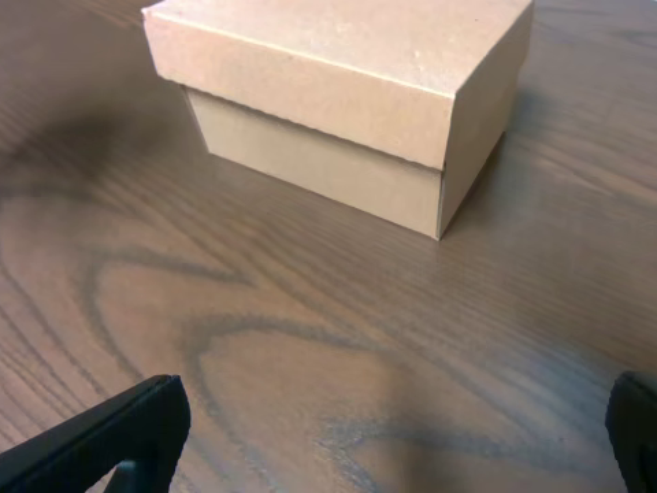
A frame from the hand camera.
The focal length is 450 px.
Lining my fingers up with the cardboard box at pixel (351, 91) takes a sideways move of 2.2 centimeters left.
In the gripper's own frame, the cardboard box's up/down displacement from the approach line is 4.9 centimeters up.
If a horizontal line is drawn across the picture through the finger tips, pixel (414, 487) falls below it.
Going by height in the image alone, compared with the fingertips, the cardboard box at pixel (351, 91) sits higher.
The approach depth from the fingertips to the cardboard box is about 15.9 centimeters.
